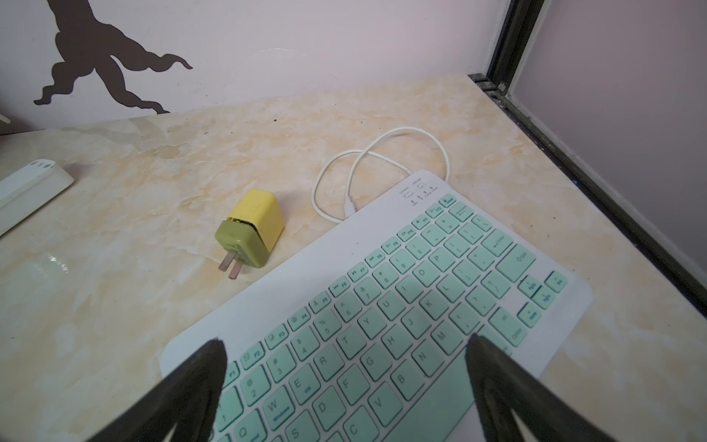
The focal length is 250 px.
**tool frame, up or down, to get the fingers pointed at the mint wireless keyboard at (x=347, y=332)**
down

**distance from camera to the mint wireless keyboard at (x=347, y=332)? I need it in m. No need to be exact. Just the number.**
0.17

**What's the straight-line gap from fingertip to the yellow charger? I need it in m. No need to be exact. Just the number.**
0.12

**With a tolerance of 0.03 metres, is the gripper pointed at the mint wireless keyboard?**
No.

